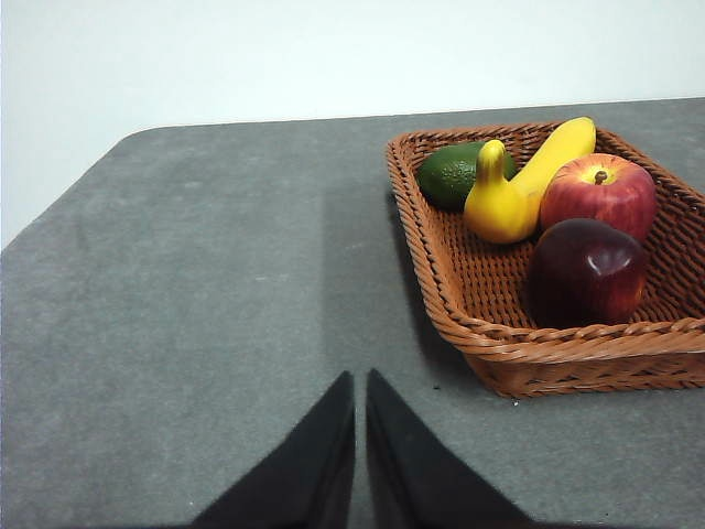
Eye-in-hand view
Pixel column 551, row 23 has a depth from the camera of 0.66 metres.
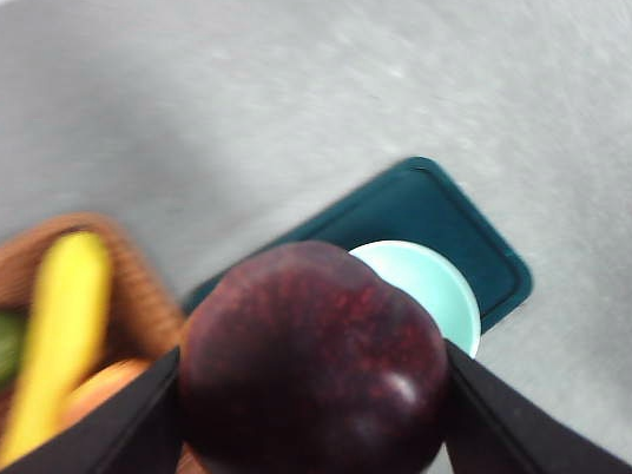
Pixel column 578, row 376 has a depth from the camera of 0.45 metres.
